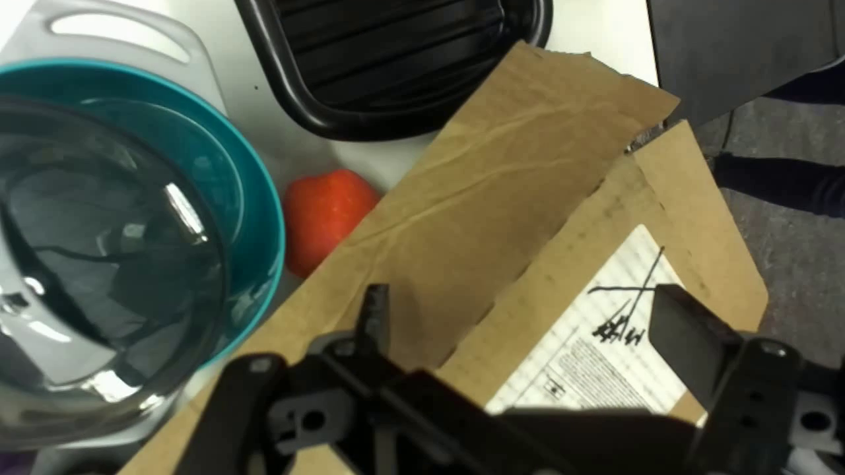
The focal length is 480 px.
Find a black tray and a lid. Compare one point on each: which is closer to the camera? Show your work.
Black tray: pixel (377, 64), depth ≈ 25.4 cm
Lid: pixel (113, 271), depth ≈ 15.2 cm
Compare the depths: 15.2 < 25.4
Closer to the camera: lid
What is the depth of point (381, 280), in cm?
18.3
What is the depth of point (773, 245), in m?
1.62
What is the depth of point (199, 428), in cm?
9.0
